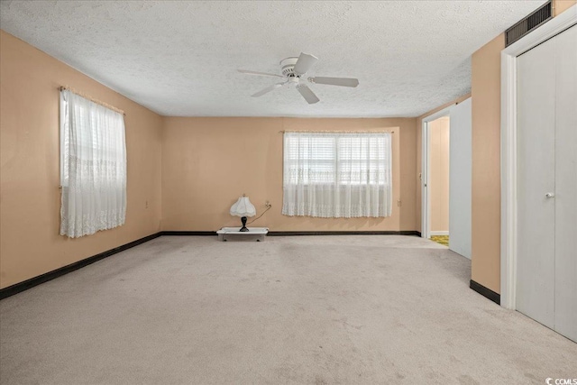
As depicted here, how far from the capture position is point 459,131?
4211mm

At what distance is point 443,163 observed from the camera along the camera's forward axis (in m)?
5.79

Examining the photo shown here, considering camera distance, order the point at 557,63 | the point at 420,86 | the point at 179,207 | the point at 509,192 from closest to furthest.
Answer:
the point at 557,63 → the point at 509,192 → the point at 420,86 → the point at 179,207

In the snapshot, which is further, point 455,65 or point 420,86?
point 420,86

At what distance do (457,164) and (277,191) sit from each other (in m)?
3.13

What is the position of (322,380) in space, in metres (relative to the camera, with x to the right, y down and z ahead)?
(0.17, 0.94, 1.46)

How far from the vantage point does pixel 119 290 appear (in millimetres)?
2717

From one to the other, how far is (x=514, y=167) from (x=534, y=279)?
853 mm

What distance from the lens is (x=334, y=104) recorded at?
4863 mm

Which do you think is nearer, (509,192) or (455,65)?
(509,192)

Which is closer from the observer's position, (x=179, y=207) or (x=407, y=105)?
(x=407, y=105)

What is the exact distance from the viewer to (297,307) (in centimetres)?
236

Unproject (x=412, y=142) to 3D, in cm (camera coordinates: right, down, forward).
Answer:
(249, -100, 591)

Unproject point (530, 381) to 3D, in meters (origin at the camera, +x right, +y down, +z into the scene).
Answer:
(1.20, 0.94, 1.46)

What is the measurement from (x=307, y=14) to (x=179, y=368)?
2.52m

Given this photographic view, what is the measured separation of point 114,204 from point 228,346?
323cm

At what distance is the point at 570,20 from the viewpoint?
188cm

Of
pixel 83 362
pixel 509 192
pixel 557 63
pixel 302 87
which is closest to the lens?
pixel 83 362

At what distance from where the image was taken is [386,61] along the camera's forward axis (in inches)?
125

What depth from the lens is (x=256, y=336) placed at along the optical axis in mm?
1887

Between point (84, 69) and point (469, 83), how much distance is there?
4768mm

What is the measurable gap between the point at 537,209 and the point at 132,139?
17.0ft

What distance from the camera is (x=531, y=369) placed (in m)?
1.56
